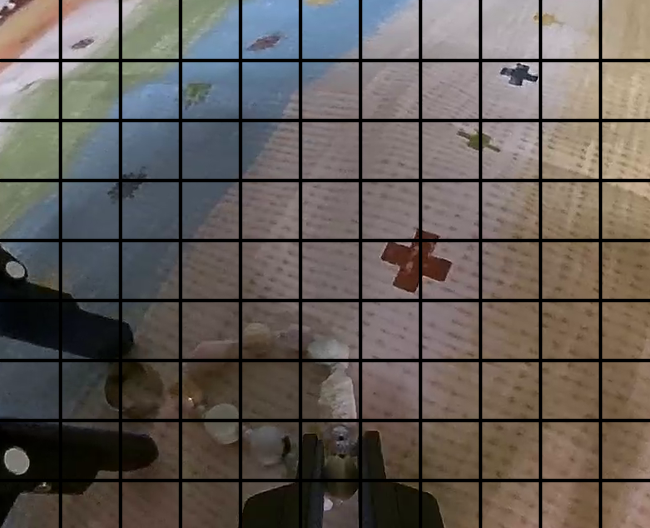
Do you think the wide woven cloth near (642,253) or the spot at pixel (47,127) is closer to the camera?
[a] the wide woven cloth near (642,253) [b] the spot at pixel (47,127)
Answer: [a] the wide woven cloth near (642,253)
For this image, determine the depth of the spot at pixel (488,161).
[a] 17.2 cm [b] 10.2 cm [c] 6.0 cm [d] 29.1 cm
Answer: [a] 17.2 cm
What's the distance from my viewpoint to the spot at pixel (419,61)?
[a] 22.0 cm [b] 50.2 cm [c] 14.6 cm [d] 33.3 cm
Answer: [a] 22.0 cm
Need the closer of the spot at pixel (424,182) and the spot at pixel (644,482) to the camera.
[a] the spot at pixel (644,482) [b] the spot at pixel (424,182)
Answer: [a] the spot at pixel (644,482)
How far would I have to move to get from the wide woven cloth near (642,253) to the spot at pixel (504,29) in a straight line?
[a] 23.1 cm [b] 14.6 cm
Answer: [b] 14.6 cm
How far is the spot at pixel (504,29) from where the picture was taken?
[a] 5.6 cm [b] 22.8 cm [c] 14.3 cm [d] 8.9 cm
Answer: [b] 22.8 cm
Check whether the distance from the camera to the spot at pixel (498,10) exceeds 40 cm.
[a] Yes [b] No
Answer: [b] No
